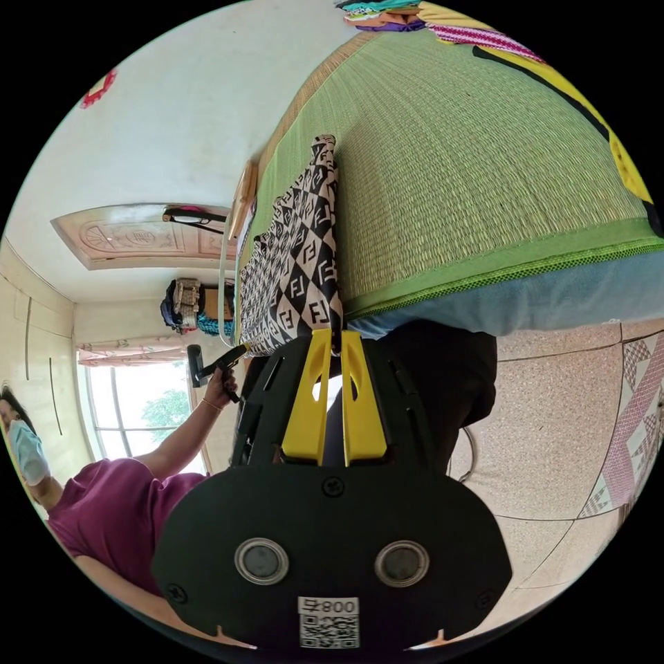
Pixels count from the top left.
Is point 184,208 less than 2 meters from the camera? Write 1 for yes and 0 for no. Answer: 1
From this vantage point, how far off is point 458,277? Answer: 132 millimeters from the camera.
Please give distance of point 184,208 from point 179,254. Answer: My estimate is 973 millimeters.
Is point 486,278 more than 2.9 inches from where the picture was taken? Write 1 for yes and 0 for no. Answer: 1
